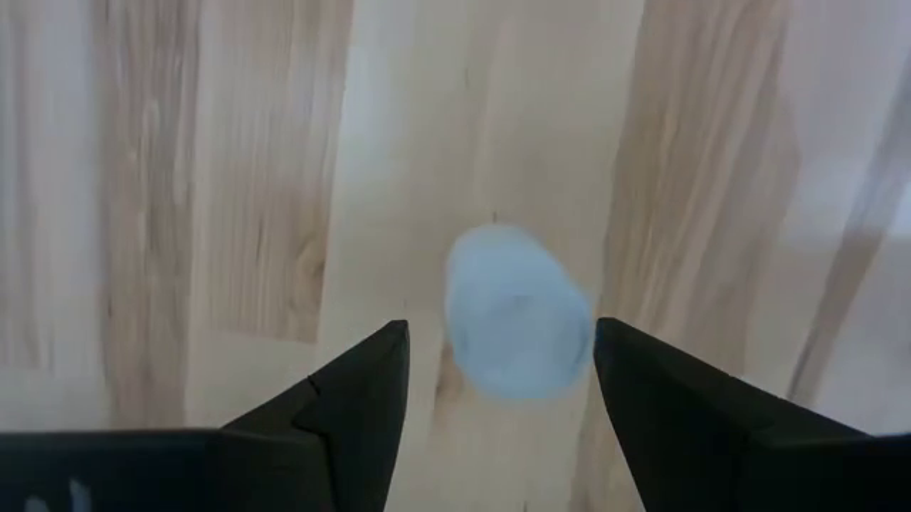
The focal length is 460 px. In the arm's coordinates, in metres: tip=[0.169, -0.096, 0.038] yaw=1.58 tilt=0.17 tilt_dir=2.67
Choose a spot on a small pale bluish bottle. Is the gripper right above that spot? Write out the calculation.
Small pale bluish bottle: pixel (520, 326)
Where the gripper would land: (502, 341)
Offset right in the picture: about 0.001 m
Offset up in the picture: about 0.007 m
Picture right, in the arm's axes = (cos(yaw), sin(yaw)) = (cos(1.58), sin(1.58)) = (-0.009, 1.000)
Picture up, in the arm's axes = (-sin(yaw), cos(yaw)) = (-1.000, -0.009)
Move = offset right * picture right + offset up * picture up = 0.001 * (-0.009, 1.000) + 0.007 * (-1.000, -0.009) = (-0.007, 0.001) m
Target = tip + move = (0.169, -0.096) + (-0.007, 0.001) = (0.162, -0.095) m
Length of the move = sqrt((-0.007)^2 + 0.001^2) = 0.007 m
Lined up (within 0.02 m)? 0.007 < 0.02, so yes
